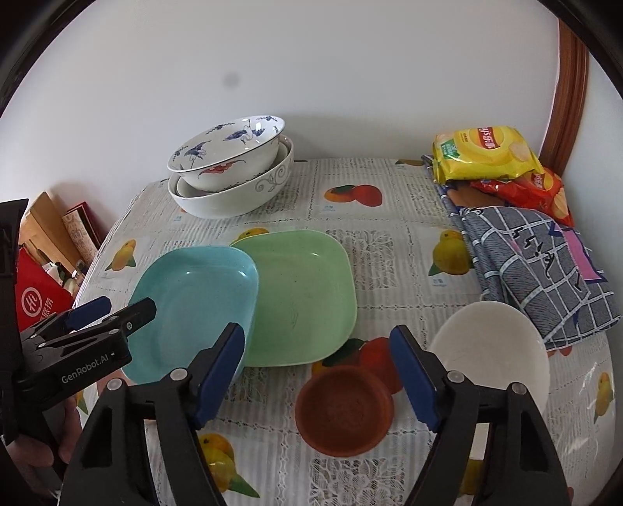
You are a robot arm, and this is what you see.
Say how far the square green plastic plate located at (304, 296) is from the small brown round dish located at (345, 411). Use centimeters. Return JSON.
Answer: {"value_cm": 12.0}
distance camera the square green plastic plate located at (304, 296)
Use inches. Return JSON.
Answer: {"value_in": 9.5}
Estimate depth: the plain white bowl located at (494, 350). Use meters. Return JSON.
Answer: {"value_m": 0.171}
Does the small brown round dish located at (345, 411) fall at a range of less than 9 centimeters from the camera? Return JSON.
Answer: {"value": false}
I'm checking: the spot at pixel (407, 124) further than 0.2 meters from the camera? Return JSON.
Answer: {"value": true}
